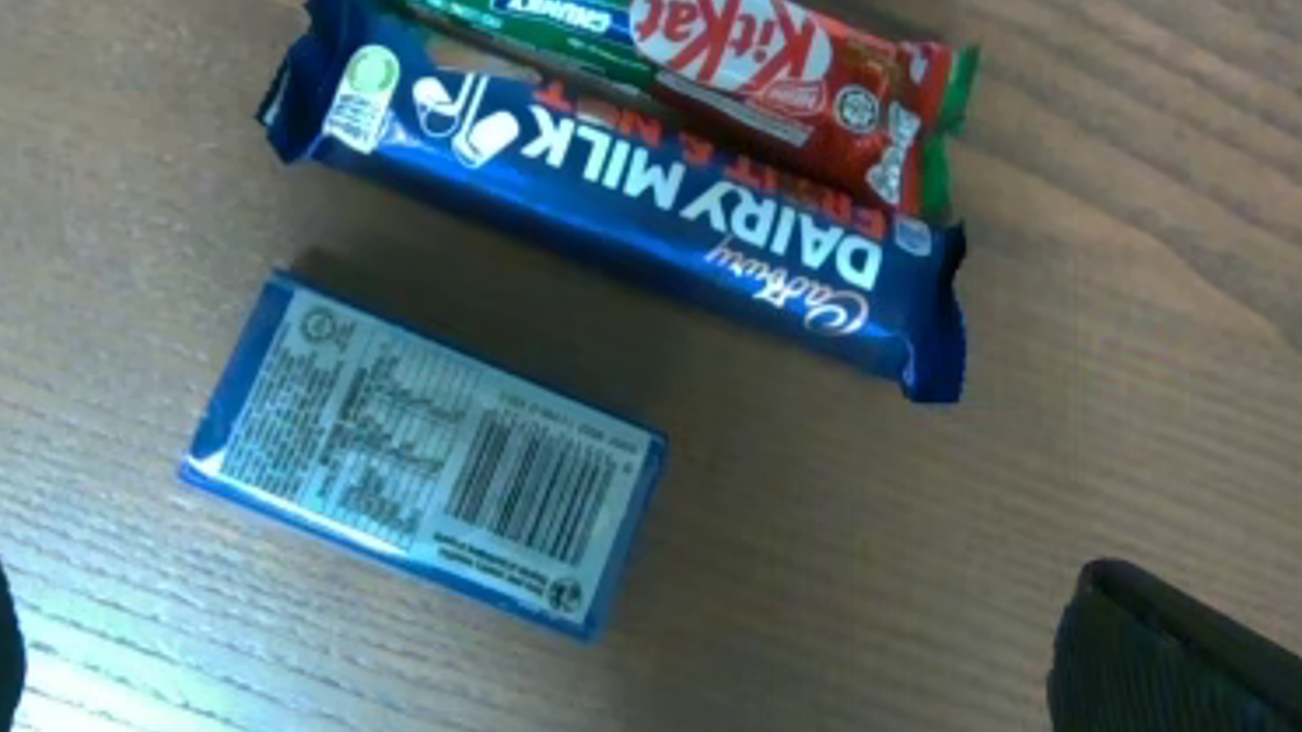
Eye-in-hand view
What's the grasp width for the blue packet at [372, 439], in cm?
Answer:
about 3.6 cm
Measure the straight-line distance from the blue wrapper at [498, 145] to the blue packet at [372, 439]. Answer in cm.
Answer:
about 5.8 cm
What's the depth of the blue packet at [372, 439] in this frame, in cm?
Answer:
about 19.3 cm
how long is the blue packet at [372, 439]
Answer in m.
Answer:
about 0.076 m
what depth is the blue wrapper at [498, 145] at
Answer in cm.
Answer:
about 21.2 cm
